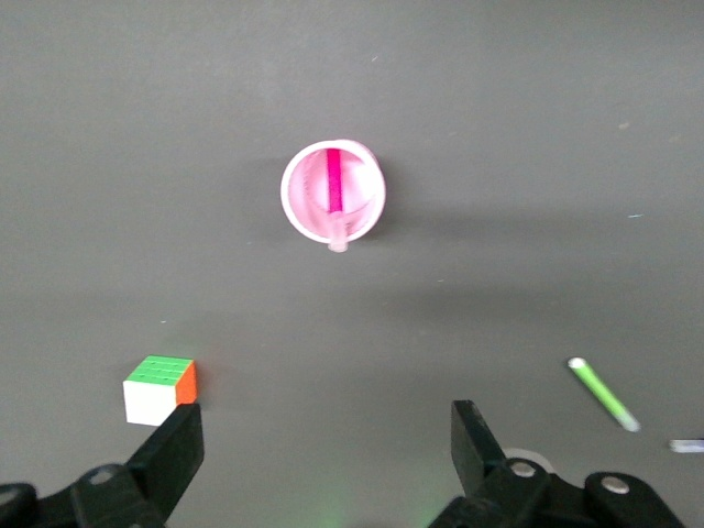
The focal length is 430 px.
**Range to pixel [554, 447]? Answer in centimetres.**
56.8 centimetres

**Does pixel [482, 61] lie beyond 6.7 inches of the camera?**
yes

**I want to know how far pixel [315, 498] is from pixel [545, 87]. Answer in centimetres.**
60.9 centimetres

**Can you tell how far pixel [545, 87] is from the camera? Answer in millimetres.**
425 millimetres

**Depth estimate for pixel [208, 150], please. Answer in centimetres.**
46.2 centimetres

